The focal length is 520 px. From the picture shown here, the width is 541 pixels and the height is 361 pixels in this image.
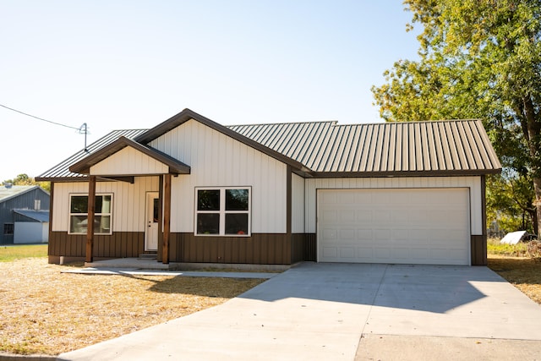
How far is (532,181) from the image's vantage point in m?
23.5

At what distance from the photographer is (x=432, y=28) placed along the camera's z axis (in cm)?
2991

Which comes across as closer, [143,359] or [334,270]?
[143,359]

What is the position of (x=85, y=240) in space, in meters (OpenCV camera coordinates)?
(-6.19, 2.01, 17.39)

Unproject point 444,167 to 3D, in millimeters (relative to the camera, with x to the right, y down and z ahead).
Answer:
(5036, -368, 15039)

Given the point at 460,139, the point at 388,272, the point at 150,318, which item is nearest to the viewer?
the point at 150,318

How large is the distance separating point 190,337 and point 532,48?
1761 centimetres

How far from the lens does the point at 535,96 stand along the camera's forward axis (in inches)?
782

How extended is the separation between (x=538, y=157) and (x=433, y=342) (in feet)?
55.8

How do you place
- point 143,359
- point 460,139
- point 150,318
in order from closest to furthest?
1. point 143,359
2. point 150,318
3. point 460,139

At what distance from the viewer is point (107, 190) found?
17359 mm

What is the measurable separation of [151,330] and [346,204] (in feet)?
32.5

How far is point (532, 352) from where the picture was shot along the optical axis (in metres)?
5.99

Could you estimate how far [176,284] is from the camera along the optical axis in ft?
38.6

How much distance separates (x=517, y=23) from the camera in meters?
20.2

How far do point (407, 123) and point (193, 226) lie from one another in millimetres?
9005

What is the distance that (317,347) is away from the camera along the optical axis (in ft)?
20.7

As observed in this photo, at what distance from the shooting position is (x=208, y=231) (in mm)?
14914

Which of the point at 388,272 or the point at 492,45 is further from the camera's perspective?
the point at 492,45

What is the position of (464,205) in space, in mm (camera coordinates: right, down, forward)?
(5715, 722, 15281)

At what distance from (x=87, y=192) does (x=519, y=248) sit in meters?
16.6

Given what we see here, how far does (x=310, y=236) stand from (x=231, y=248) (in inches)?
112
